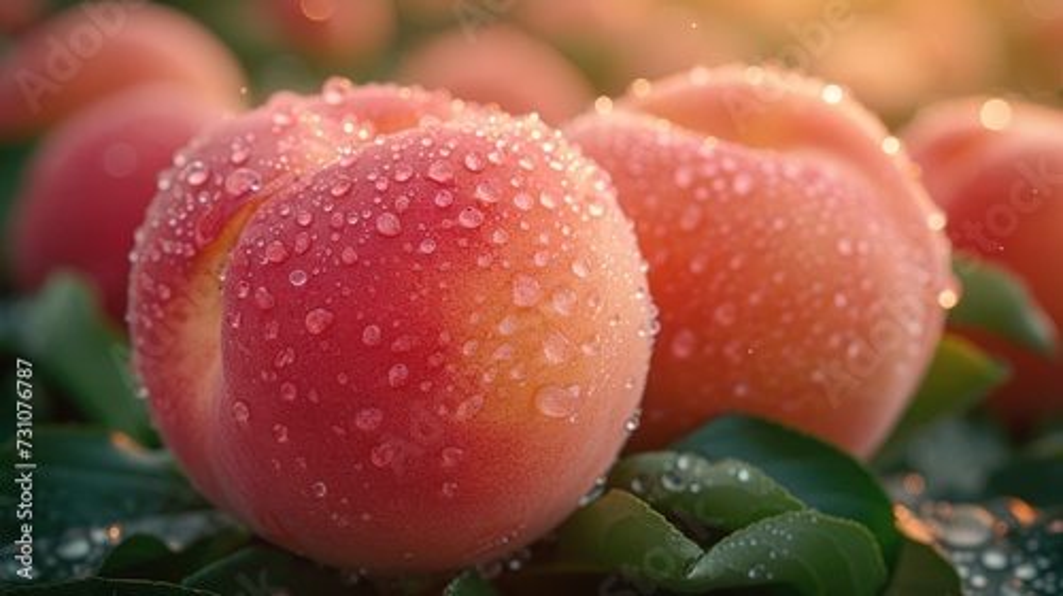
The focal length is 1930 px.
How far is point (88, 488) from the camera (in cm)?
31.3
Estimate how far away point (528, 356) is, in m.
0.255
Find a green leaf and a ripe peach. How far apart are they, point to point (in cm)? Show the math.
Green leaf: at (802, 471), depth: about 29.2 cm
Ripe peach: at (390, 326), depth: about 25.2 cm
Offset across the image: about 6.4 cm
Depth offset = 29.2 - 25.2 = 4.0 cm
Distance = sqrt(offset across the image^2 + depth offset^2) = sqrt(6.4^2 + 4.0^2) = 7.5 cm
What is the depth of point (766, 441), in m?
0.295
